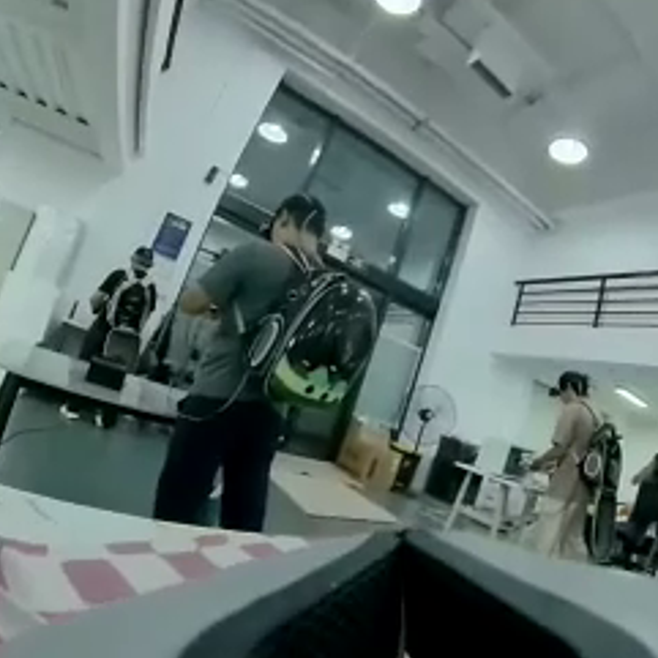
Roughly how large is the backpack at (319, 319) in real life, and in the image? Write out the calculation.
Physical size ≈ 42.7 cm
Opposite edges: (286, 402), (339, 273)
Apparent size = √((339 − 286)² + (402 − 273)²) = 139 px
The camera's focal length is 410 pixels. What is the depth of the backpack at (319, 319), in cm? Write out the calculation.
Distance from the camera = focal length × physical size ÷ apparent size = 410 × 42.7 ÷ 139 = 125.9 cm
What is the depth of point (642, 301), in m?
4.996
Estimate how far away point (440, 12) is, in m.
4.276
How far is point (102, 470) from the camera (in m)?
2.320
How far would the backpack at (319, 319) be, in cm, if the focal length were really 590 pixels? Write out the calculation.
Distance from the camera = focal length × physical size ÷ apparent size = 590 × 42.7 ÷ 139 = 181.2 cm
